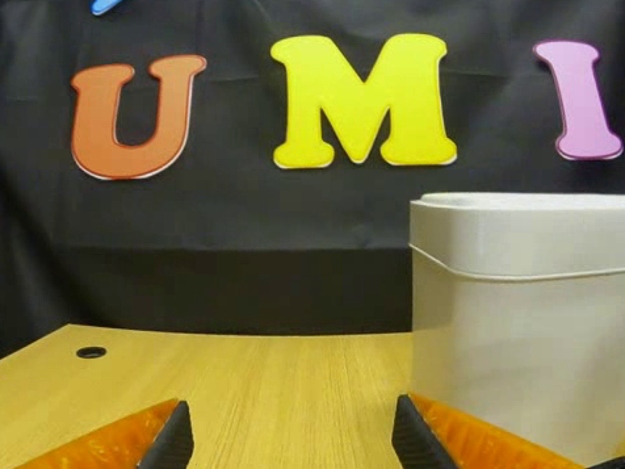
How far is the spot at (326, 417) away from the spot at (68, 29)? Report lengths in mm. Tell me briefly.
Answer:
About 993 millimetres apart.
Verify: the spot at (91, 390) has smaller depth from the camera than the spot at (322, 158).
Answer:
Yes.
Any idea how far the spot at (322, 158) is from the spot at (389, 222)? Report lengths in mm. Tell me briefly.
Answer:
Straight line: 172 millimetres.
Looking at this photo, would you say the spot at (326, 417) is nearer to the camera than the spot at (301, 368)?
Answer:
Yes.
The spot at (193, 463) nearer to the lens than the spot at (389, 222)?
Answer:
Yes.
